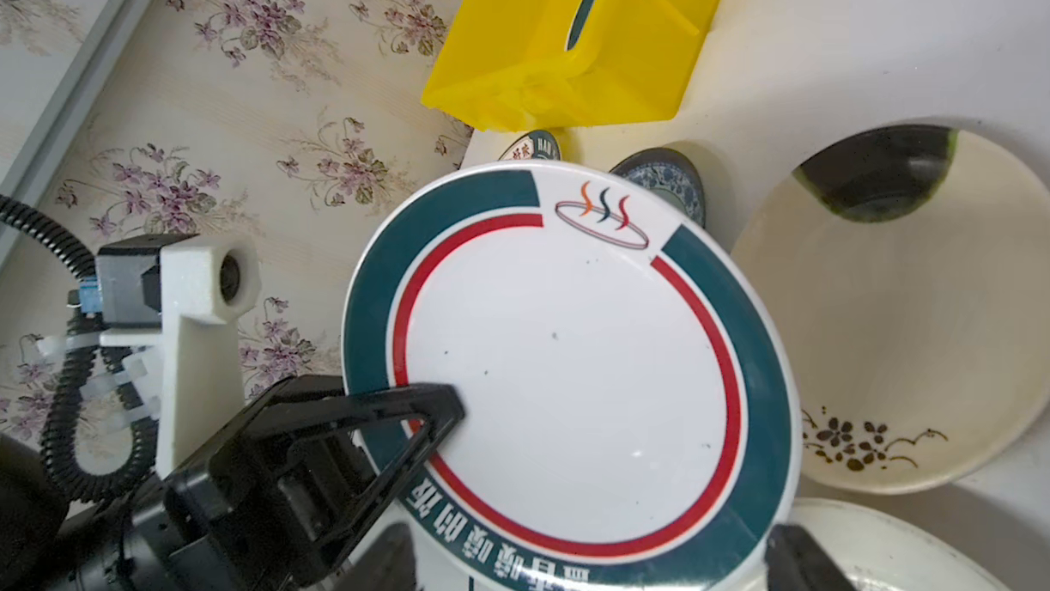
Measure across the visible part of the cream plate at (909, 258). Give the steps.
Actual size ≈ 14.2 cm
Edge pixels: (867, 132), (973, 468)
Size in pixels = √((973 − 867)² + (468 − 132)²) = 352 px
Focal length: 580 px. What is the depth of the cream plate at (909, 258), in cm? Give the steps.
Depth = focal length × actual size / size in pixels = 580 × 14.2 / 352 = 23.4 cm
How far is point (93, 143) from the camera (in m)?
0.606
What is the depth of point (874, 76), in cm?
30.8
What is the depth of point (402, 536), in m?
0.094
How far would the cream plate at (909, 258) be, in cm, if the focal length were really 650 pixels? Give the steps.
Depth = focal length × actual size / size in pixels = 650 × 14.2 / 352 = 26.2 cm
